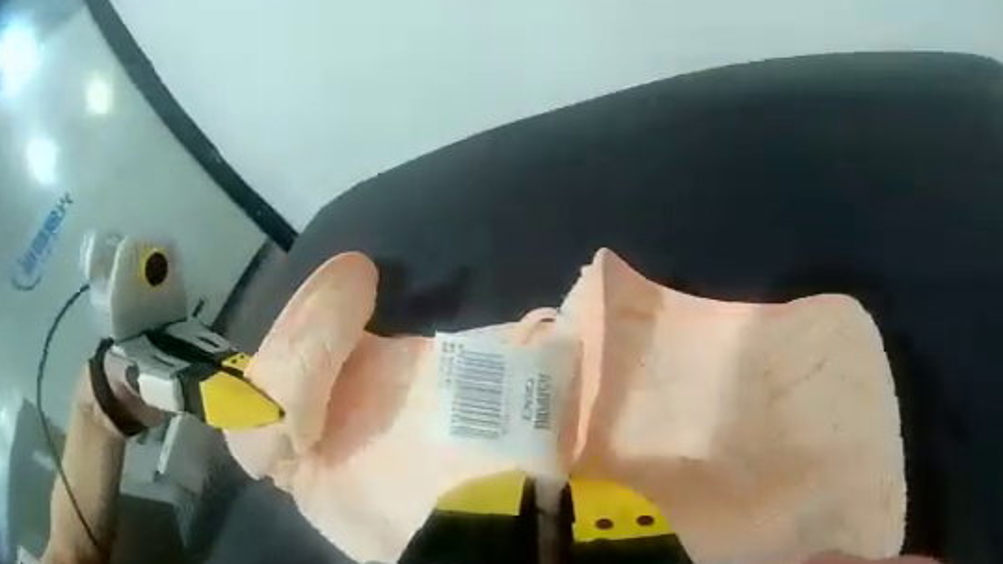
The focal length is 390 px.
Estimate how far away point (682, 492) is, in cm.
13.1
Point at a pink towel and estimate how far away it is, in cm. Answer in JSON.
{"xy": [748, 417], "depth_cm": 14.0}
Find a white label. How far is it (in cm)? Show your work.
Position in the image: (505, 389)
Edges: (503, 450), (505, 340)
Span in the image = sqrt((505 - 503)**2 + (450 - 340)**2) = 110 px
True span ~ 3.6 cm
Depth = focal length * true span / span in the image = 390 * 3.6 / 110 = 12.8 cm
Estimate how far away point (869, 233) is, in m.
0.165
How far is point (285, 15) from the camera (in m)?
0.360
